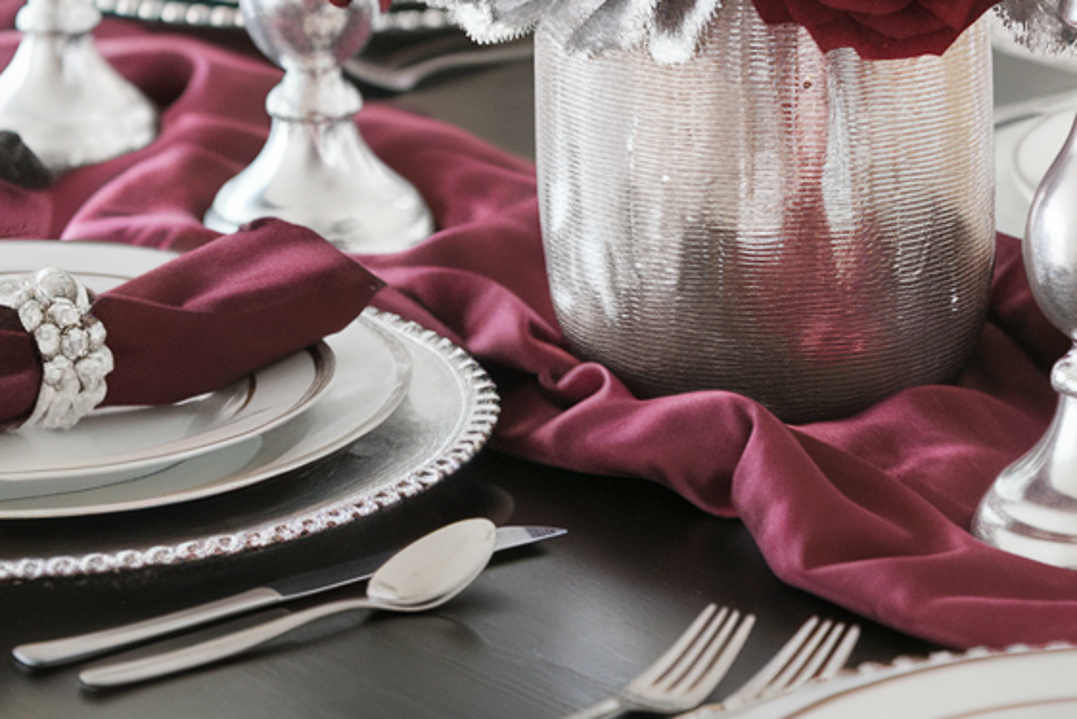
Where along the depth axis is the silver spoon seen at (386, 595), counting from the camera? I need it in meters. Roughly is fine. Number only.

1.3

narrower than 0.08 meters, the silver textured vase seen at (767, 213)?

Nope

